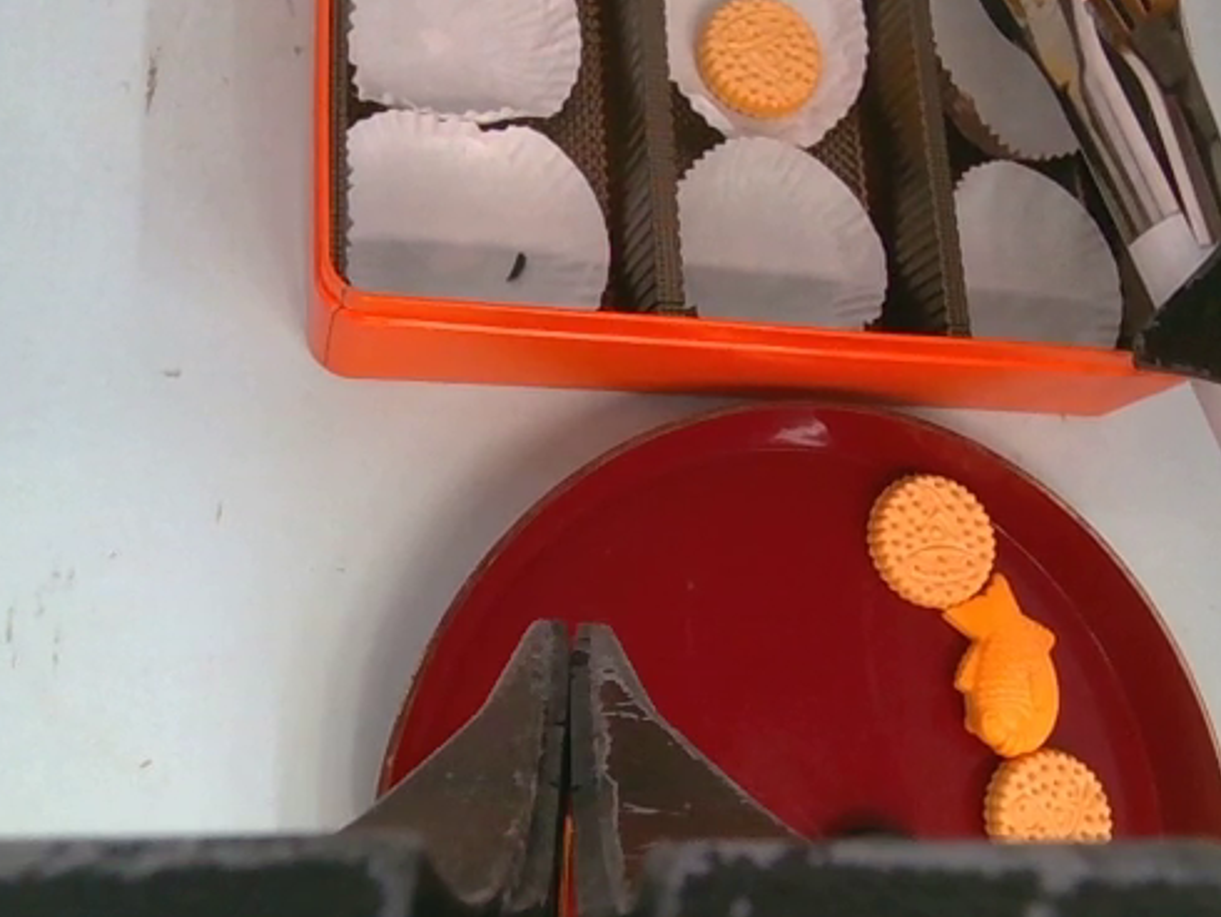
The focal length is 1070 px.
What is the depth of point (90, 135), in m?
0.34
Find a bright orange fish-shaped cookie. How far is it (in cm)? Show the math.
Position in the image: (1007, 666)
Endpoints: (992, 579), (1018, 754)
Size in pixels = √((1018 - 992)² + (754 - 579)²) = 177 px
Actual size ≈ 6.2 cm
Distance = focal length · actual size / size in pixels = 1070 · 6.2 / 177 = 37.5 cm
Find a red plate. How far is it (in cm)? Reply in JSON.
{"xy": [691, 546], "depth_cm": 36.2}
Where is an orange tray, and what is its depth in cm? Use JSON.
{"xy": [377, 335], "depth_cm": 31.2}
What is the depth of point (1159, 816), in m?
0.39
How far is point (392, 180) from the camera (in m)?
0.35
